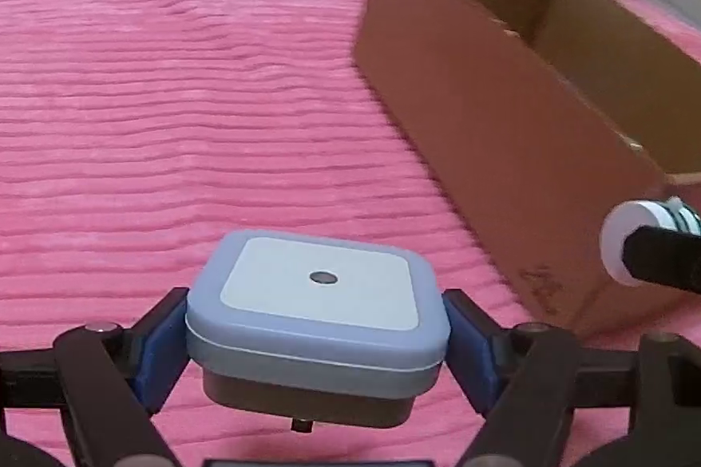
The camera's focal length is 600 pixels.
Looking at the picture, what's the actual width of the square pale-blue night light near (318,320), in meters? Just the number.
0.055
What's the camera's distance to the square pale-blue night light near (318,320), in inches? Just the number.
4.7
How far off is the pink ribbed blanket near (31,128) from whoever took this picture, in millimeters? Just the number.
399
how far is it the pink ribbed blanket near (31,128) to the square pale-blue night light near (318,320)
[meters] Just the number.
0.353
